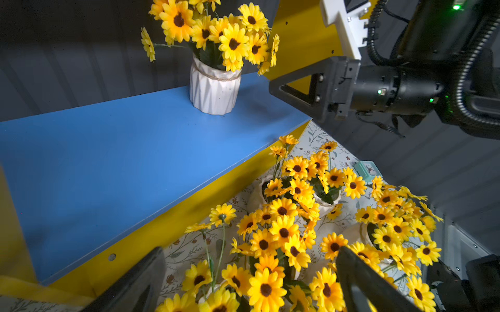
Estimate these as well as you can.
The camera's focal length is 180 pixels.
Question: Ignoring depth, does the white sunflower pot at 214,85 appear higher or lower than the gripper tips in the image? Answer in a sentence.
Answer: In the image, the white sunflower pot at 214,85 appears higher than the gripper tips.

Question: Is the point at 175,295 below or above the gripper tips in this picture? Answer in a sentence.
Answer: The point at 175,295 appears below the gripper tips in the picture.

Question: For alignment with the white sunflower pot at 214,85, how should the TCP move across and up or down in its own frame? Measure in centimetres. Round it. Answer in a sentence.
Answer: To center the white sunflower pot at 214,85 on the tool axis, the gripper moves 6 centimetres left and 6 centimetres up.

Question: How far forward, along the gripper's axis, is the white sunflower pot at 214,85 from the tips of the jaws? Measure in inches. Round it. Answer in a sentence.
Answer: The fingertips would draw even with the white sunflower pot at 214,85 after a forward move of 9 inches.

